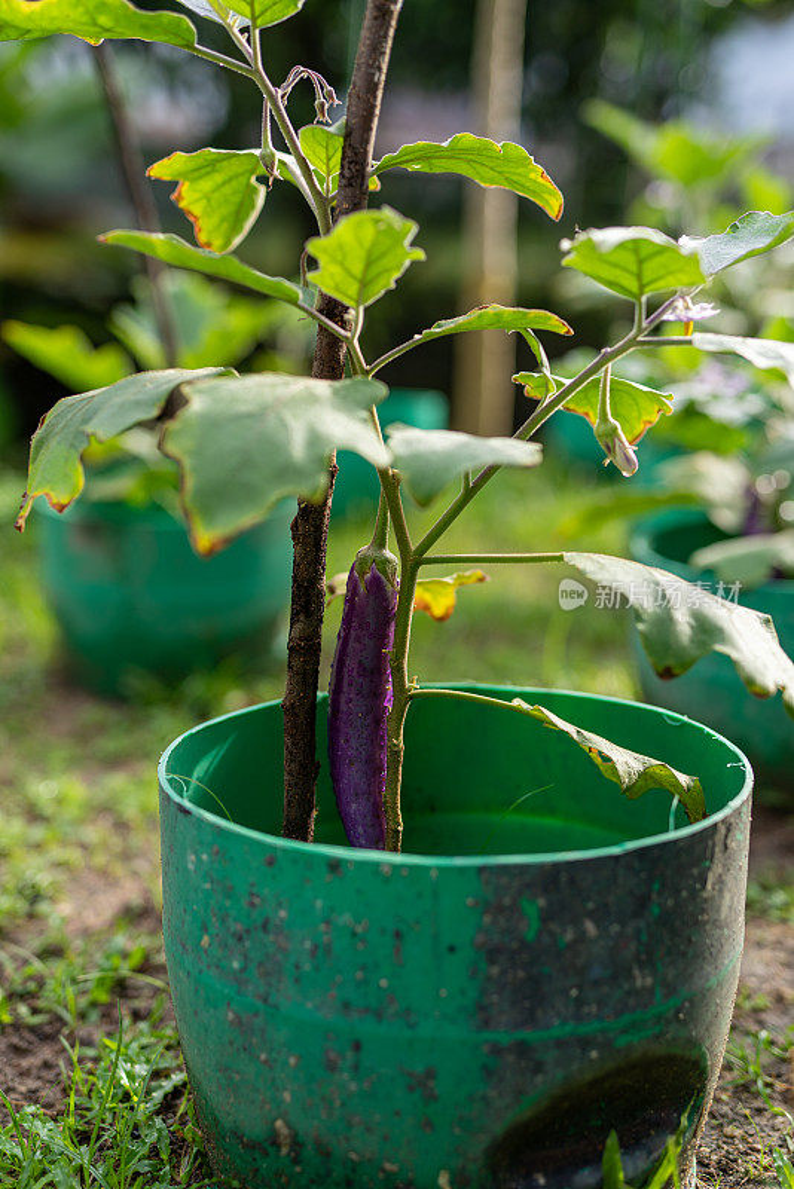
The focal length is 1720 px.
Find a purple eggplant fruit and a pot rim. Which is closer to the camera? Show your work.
Purple eggplant fruit: pixel (362, 697), depth ≈ 108.8 cm
Pot rim: pixel (470, 859), depth ≈ 90.6 cm
Comparison: 90.6 < 108.8
Closer: pot rim
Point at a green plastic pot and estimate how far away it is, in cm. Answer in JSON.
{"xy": [158, 590], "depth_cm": 204.1}
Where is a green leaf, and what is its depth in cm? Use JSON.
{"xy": [265, 445], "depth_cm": 85.8}
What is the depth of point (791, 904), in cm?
151.4
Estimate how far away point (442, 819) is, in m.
1.20
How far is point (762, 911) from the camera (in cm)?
150.3
